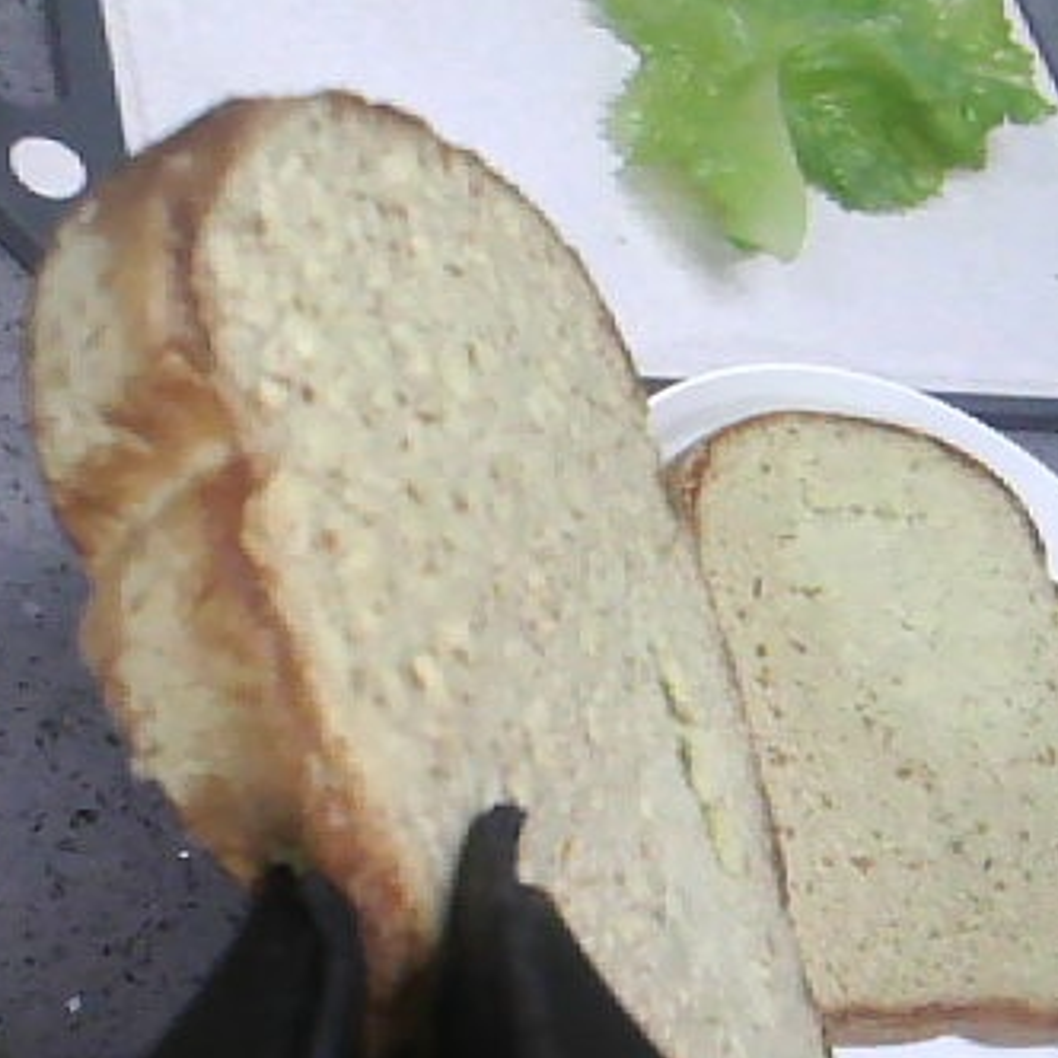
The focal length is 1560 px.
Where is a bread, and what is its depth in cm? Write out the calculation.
Pixel: (979, 890)
Opposite edges: (820, 414), (1029, 1040)
Apparent span = √((1029 − 820)² + (1040 − 414)²) = 660 px
Physical span ≈ 14.2 cm
Distance from the camera = focal length × physical span ÷ apparent span = 1560 × 14.2 ÷ 660 = 33.6 cm
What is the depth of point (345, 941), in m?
0.107
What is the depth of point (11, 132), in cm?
32.5
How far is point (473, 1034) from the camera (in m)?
0.103
